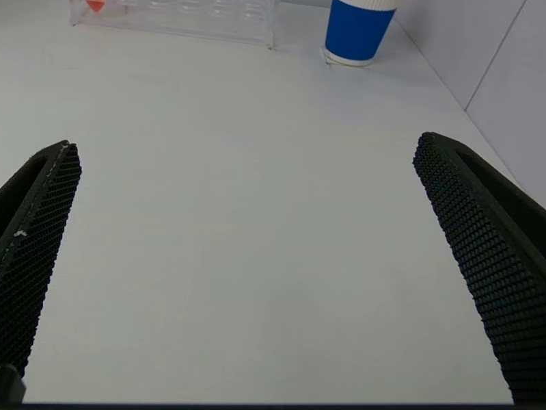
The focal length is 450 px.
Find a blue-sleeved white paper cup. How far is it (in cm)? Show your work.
Position in the image: (363, 3)
Edges: (330, 12), (390, 21)
Size in the image = √((390 − 330)² + (21 − 12)²) = 61 px
True size ≈ 6.3 cm
Depth = focal length × true size / size in the image = 450 × 6.3 / 61 = 46.5 cm
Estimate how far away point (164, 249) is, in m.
0.271
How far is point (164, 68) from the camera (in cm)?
45.2
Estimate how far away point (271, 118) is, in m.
0.399
